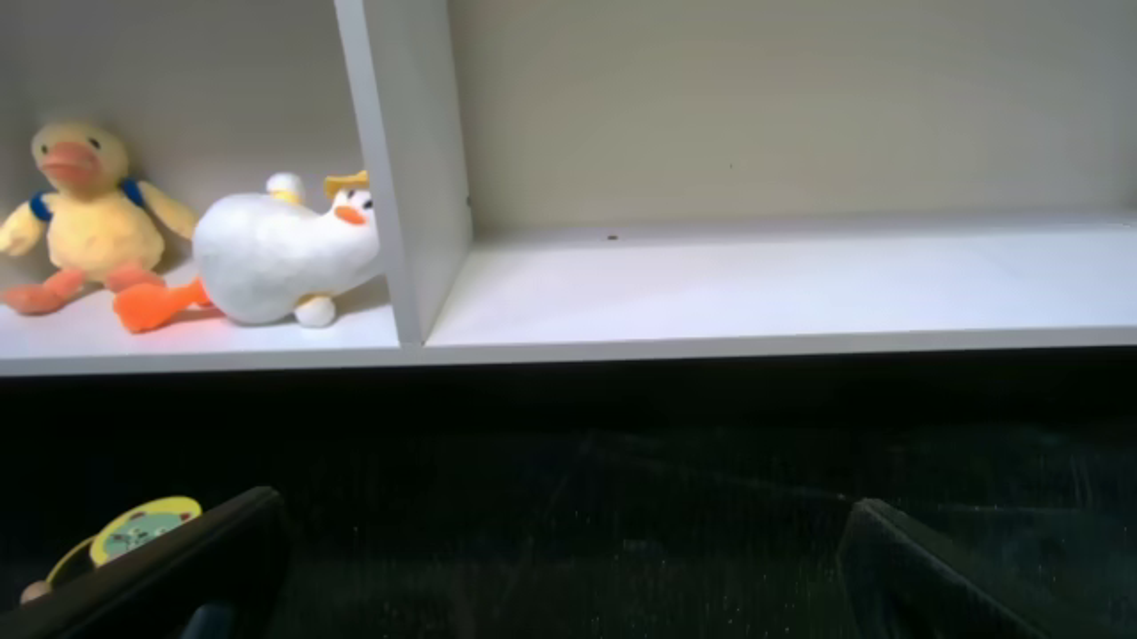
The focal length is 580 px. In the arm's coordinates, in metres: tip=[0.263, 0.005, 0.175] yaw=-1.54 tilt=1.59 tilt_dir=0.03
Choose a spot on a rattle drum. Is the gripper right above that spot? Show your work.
Rattle drum: pixel (123, 531)
Going straight down, the gripper lands: below the image
Offset right in the image ~ -0.246 m
Offset up in the image ~ 0.141 m
Image right, in the arm's axes = (cos(yaw), sin(yaw)) = (cos(-1.54), sin(-1.54)) = (0.031, -1.000)
Image up, in the arm's axes = (-sin(yaw), cos(yaw)) = (1.000, 0.031)
Move = offset right * image right + offset up * image up = -0.246 * (0.031, -1.000) + 0.141 * (1.000, 0.031) = (0.133, 0.250) m
New position = tip + move = (0.263, 0.005) + (0.133, 0.250) = (0.396, 0.255) m
Length of the move = sqrt(0.133**2 + 0.250**2) = 0.283 m
Lined up (within 0.02 m)? 0.283 >= 0.02, so no
